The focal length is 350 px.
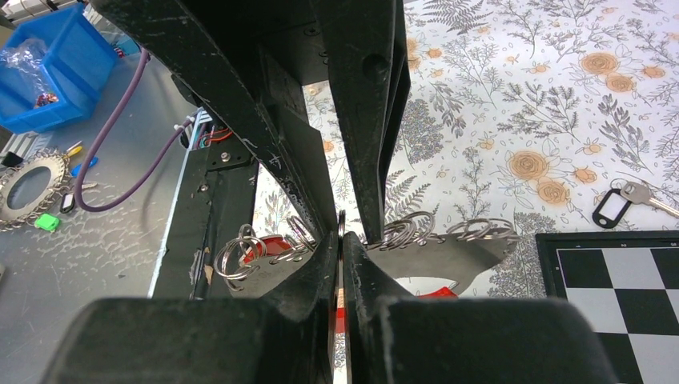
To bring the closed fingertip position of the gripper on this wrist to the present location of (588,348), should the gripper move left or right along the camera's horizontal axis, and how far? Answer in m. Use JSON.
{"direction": "right", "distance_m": 0.023}

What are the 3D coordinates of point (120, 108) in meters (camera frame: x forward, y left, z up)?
(0.425, 0.276, 0.109)

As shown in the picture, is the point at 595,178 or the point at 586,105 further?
the point at 586,105

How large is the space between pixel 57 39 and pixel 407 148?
67.1cm

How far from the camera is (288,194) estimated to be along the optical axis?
13.7cm

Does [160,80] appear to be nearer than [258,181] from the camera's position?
No

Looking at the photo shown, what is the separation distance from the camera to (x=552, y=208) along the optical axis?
1.161ft

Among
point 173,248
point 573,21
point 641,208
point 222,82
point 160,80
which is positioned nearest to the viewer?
point 222,82

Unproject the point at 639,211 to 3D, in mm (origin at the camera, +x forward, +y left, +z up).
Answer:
(331, -287, -15)

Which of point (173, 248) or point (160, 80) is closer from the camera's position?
point (173, 248)

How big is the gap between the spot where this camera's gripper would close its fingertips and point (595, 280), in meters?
0.266

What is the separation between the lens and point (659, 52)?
1.373 ft

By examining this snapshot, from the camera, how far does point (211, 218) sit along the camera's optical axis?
0.460m

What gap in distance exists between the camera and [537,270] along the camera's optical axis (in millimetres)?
327

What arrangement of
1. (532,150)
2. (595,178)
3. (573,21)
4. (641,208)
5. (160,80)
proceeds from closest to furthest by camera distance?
(641,208) < (595,178) < (532,150) < (573,21) < (160,80)

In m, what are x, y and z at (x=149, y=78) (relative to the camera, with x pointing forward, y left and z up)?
(0.693, 0.390, 0.236)

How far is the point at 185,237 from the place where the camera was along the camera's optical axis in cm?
45.4

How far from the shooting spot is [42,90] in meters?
0.649

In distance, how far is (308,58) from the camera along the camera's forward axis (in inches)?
5.69

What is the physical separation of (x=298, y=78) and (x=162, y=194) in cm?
43.3

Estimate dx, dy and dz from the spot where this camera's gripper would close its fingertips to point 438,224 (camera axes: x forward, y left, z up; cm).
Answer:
(22.8, -10.5, -1.3)

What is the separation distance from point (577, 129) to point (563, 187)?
8.3cm

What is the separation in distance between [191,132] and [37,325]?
1.093ft

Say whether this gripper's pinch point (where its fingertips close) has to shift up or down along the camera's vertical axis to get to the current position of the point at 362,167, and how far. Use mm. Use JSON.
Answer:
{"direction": "up", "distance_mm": 29}

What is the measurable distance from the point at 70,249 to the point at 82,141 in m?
0.238

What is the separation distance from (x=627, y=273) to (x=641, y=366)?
73 mm

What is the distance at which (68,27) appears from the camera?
2.131ft
